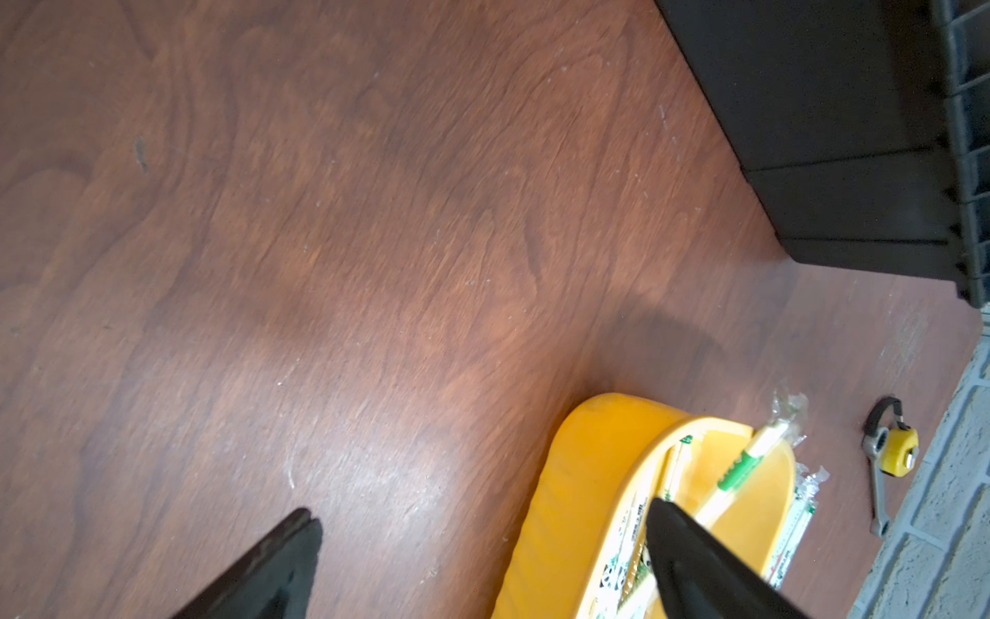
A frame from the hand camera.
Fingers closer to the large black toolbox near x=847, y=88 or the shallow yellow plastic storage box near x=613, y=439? The shallow yellow plastic storage box.
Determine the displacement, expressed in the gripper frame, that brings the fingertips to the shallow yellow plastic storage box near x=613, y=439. Right by 6.2 cm, down by 4.1 cm, forward by 6.4 cm.
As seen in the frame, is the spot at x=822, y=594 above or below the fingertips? Below.
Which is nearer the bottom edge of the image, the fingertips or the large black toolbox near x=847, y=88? The fingertips.
